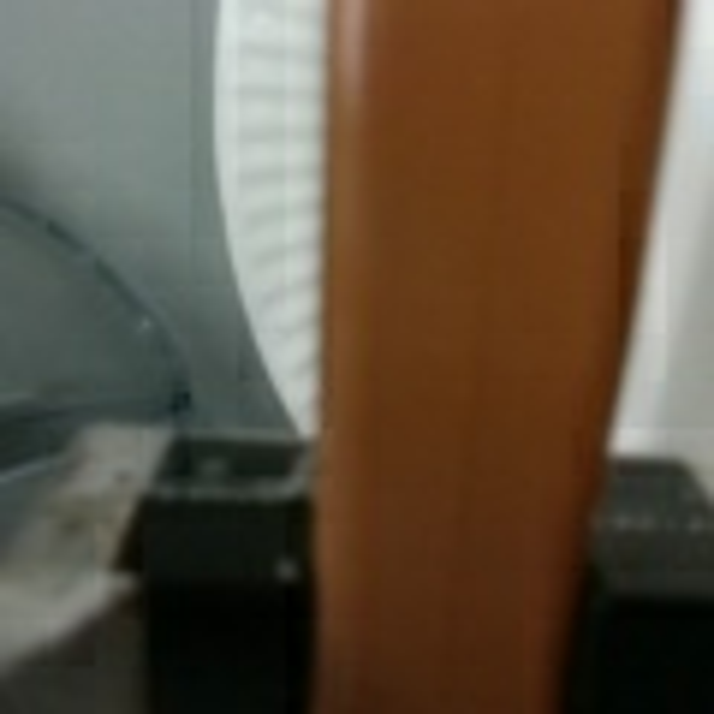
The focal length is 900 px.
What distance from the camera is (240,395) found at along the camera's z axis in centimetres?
24.0

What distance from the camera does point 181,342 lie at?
24.9 centimetres

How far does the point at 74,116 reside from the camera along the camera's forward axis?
258mm

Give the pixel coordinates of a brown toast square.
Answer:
(478, 359)

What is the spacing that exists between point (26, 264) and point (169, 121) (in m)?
0.061

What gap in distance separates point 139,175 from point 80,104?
0.095ft

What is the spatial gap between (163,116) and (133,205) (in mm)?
26

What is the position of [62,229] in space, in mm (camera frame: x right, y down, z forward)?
(-95, -46, 268)

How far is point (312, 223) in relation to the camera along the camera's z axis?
203 millimetres

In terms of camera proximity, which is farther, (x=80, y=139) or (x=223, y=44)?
(x=80, y=139)

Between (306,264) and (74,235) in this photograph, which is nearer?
(306,264)

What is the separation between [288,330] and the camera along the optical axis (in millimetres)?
205

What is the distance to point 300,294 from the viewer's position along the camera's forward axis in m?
0.204

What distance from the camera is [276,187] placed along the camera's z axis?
0.203m

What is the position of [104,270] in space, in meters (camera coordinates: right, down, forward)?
(-0.081, -0.033, 0.260)

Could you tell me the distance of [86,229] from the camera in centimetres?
26.3

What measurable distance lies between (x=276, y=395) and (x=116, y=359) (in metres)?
0.047
